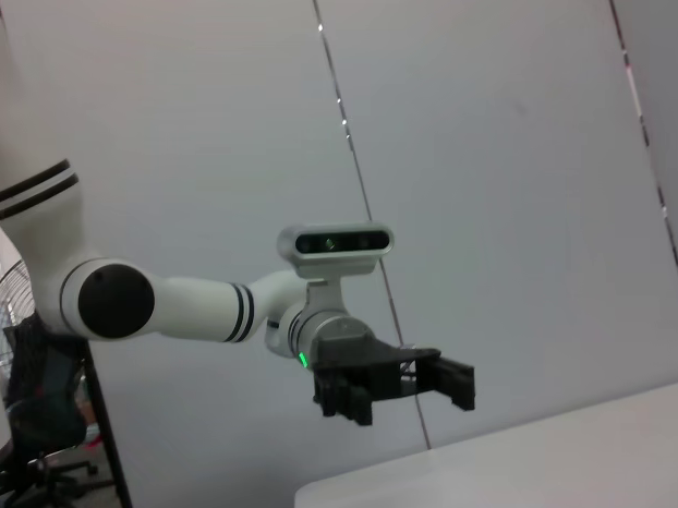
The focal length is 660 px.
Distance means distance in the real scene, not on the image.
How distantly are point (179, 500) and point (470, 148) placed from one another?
61.2cm

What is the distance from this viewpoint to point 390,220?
88.9cm

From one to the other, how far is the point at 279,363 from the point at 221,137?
12.29 inches

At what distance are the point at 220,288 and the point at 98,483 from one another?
370.3 cm

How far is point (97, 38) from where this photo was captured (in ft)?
2.879

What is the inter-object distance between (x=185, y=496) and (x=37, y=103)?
0.555 meters

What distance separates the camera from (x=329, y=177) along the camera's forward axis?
88.6 centimetres

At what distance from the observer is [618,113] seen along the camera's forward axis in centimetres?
89.8

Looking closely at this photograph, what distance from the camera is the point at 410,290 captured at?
892 millimetres

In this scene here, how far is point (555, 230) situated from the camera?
899 millimetres

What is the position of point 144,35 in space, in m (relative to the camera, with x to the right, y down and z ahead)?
(-0.255, -0.287, 0.878)

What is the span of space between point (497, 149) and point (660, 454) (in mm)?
420

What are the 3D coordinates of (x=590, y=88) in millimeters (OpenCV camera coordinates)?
(339, -223, 897)

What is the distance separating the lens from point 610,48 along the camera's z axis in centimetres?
89.7

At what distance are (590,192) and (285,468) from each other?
556mm

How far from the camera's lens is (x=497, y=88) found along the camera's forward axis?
0.893 meters

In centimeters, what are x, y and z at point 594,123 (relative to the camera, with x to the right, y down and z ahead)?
(34.5, -17.6, 89.8)

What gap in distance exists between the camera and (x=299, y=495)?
86.1cm
